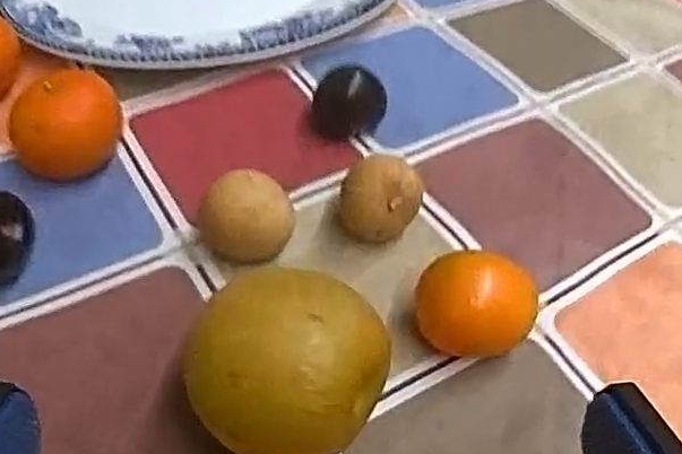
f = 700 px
Input: If a robot wrongly reported which side of the small orange at (474, 302) the yellow pear is on, what did it report, right or left?
Output: right
Input: Suppose the image is rotated so its right edge becomes the top edge. Would the small orange at (474, 302) be above or below the yellow pear?
Output: above
